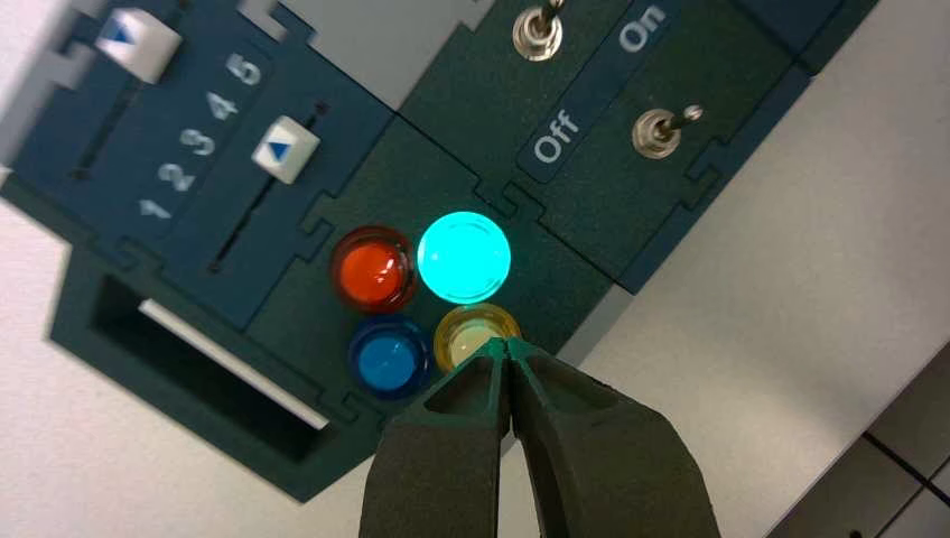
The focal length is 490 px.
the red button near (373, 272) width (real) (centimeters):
2.9
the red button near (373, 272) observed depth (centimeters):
17.0
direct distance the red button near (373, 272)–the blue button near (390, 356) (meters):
0.032
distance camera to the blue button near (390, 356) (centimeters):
17.7
